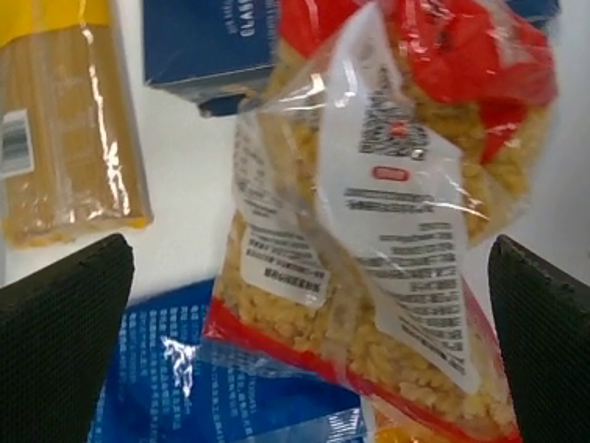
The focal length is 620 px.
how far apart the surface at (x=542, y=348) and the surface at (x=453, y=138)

Around 12.8 cm.

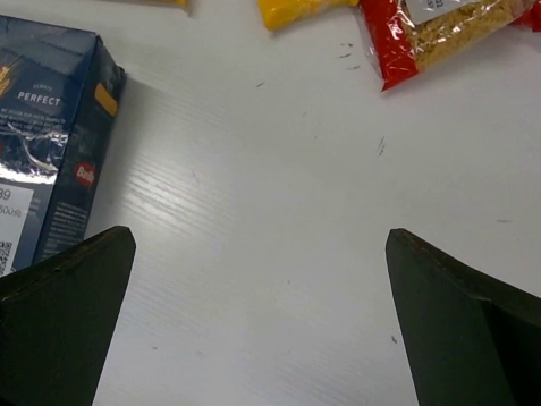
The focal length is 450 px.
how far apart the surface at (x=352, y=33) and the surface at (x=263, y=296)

Around 24.5 cm.

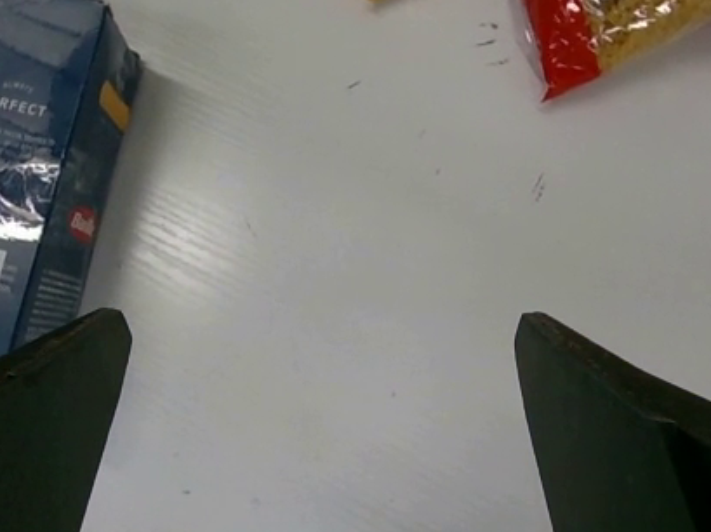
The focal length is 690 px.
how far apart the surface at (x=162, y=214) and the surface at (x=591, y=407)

Around 29.6 cm.

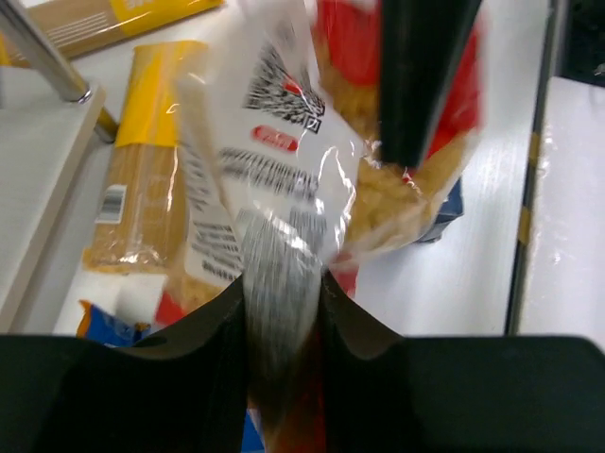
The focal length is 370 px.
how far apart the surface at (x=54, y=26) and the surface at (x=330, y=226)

Around 50.3 cm.

